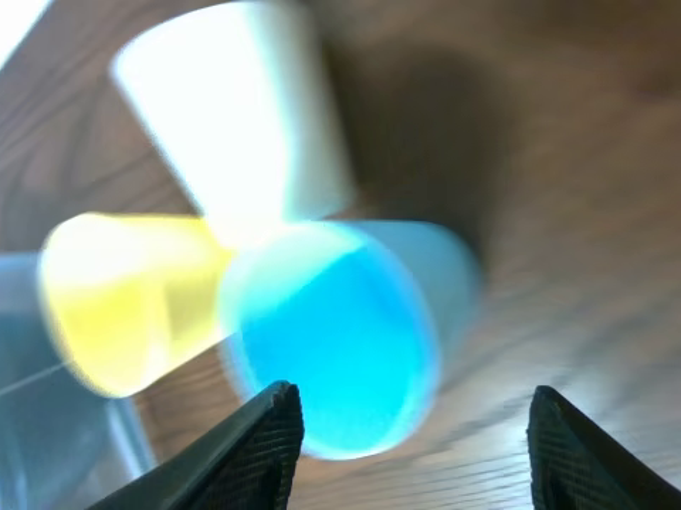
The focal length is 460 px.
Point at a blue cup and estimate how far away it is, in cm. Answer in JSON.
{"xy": [336, 347], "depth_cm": 18.6}
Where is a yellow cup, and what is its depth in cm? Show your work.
Position in the image: (121, 306)
Opposite edges: (131, 394), (135, 215)
Apparent size = √((135 - 131)² + (394 - 215)²) = 179 px
Physical size ≈ 7.4 cm
Distance from the camera = focal length × physical size / apparent size = 460 × 7.4 / 179 = 19.0 cm
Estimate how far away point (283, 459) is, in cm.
8.5
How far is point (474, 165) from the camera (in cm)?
19.6
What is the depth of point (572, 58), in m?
0.172
